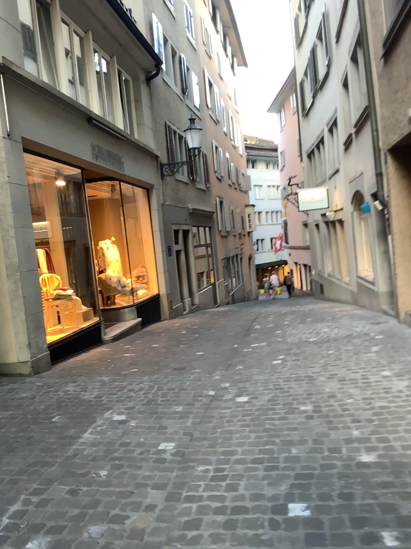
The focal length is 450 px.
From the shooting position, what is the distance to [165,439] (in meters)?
3.24

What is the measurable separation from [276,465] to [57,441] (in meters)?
1.62

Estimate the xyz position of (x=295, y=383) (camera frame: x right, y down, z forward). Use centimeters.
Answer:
(85, 108, 425)

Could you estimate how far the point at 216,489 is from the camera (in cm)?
249

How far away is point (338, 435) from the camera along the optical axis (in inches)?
118

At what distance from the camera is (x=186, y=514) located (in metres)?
2.29

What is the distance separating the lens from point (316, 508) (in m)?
2.20

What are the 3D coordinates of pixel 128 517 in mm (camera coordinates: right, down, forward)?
(-387, 1260, 2312)

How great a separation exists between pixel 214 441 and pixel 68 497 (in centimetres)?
102

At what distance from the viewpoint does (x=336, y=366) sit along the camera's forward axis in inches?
182

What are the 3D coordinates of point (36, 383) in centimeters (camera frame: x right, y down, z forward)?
(-180, 123, 487)

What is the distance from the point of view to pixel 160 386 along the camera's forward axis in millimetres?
4609

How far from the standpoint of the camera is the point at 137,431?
3422 millimetres

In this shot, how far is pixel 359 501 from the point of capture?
7.24ft
